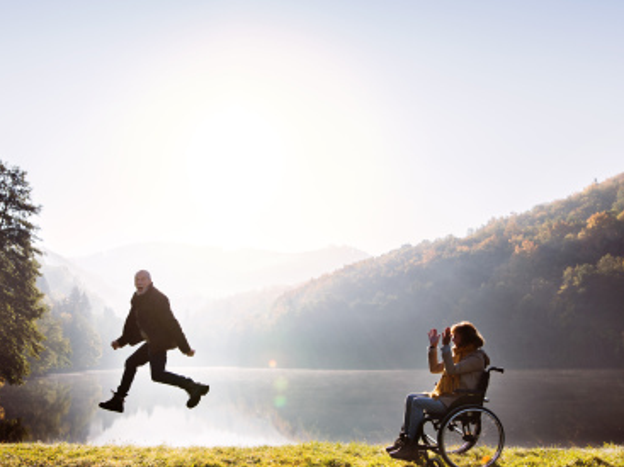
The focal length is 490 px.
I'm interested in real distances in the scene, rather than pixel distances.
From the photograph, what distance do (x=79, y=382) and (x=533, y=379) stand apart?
2220 inches

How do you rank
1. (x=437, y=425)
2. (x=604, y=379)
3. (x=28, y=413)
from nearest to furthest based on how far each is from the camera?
1. (x=437, y=425)
2. (x=28, y=413)
3. (x=604, y=379)

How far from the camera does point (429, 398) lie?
846cm

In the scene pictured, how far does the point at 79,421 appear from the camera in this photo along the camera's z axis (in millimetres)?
28508

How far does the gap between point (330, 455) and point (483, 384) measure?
3062 mm

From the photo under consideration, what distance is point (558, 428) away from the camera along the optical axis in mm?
25240

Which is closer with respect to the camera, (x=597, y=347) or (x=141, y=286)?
(x=141, y=286)

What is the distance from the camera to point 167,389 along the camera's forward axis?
201ft

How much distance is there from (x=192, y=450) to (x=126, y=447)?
144 centimetres

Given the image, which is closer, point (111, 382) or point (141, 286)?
point (141, 286)

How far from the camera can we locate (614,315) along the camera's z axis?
257 feet

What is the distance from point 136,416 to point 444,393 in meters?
32.8

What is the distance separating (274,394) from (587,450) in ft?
137

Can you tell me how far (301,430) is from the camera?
2818cm

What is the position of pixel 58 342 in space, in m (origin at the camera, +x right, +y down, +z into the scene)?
(-38.92, 16.69, 69.47)

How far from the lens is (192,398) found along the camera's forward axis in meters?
8.31

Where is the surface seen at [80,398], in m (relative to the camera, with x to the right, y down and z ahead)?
(-21.57, 15.36, 42.11)

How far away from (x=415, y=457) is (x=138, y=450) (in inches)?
210

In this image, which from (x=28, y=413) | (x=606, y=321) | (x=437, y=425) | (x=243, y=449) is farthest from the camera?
(x=606, y=321)

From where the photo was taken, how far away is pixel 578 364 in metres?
78.8

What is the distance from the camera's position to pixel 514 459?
29.0ft

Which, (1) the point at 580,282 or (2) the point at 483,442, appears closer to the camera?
(2) the point at 483,442

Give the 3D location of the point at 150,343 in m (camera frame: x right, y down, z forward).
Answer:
(-2.86, 1.95, 8.14)
